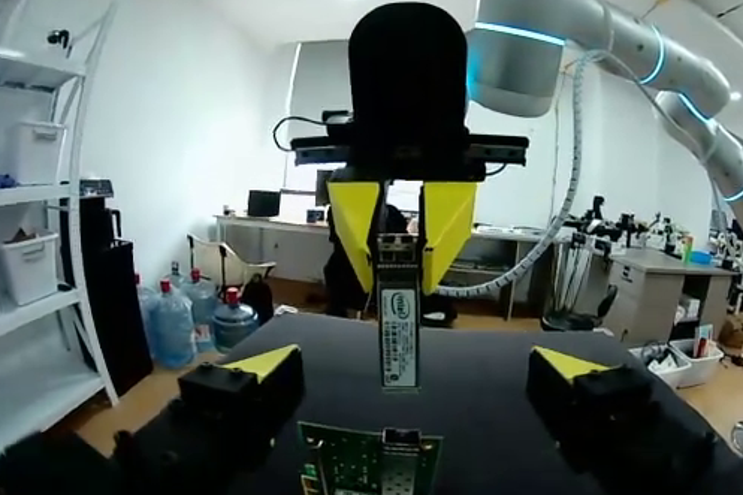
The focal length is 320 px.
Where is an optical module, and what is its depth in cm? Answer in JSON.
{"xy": [399, 326], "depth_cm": 9.9}
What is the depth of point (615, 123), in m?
2.564
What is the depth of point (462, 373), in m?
0.430
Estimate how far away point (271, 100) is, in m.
2.862
